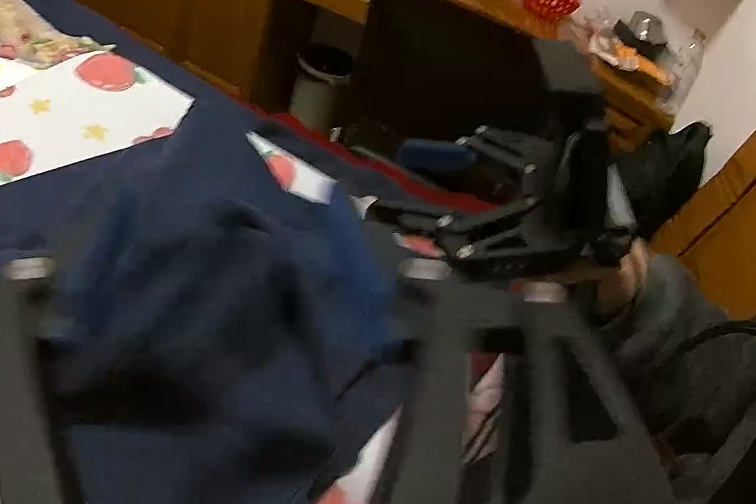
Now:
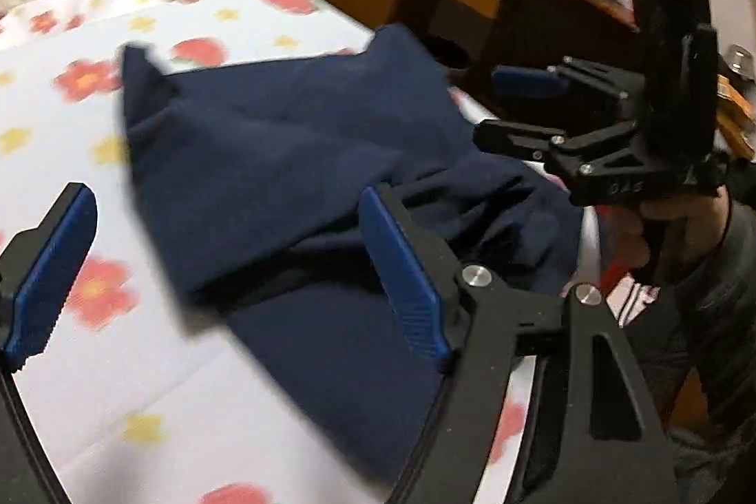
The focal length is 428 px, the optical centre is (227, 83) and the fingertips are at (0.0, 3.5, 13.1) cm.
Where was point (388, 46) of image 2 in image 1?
[196, 125]
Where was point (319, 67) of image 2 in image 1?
[121, 164]
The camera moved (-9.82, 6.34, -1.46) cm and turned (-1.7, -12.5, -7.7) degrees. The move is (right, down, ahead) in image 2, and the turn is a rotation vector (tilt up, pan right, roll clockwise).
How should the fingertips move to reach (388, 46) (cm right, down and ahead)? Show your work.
Same point in image 1: (196, 125)
Lens distortion: too large to triangulate
Depth by eye ≈ 34.3 cm
Right of the camera ≈ 13.7 cm
Down from the camera ≈ -3.2 cm
From the fingertips = (right, down, depth) - fingertips = (13.7, -3.2, 34.3) - (0.0, 3.5, 13.1) = (13.7, -6.7, 21.2) cm
Would closing now pinch that exact spot? no
